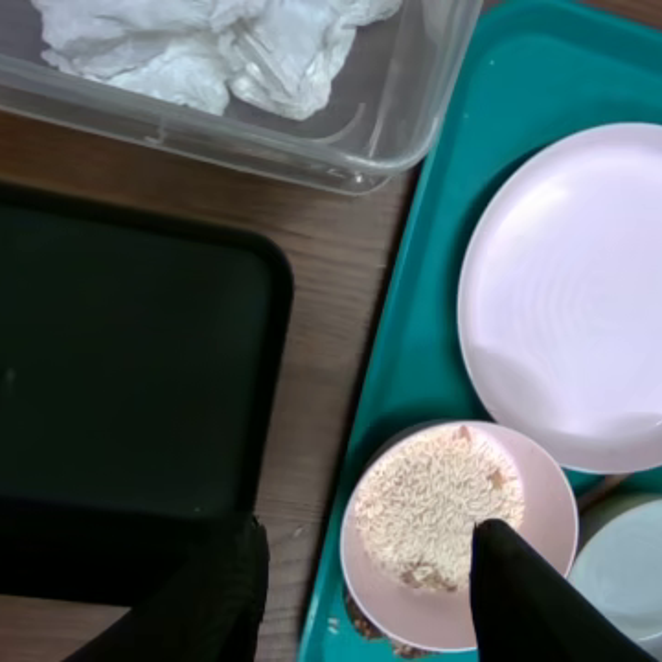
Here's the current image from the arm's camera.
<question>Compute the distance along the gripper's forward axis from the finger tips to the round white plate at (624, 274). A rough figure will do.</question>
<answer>around 0.24 metres</answer>
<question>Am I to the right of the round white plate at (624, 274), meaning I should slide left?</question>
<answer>no</answer>
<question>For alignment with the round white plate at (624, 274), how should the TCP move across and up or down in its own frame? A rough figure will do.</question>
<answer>0.14 metres right, then 0.05 metres down</answer>
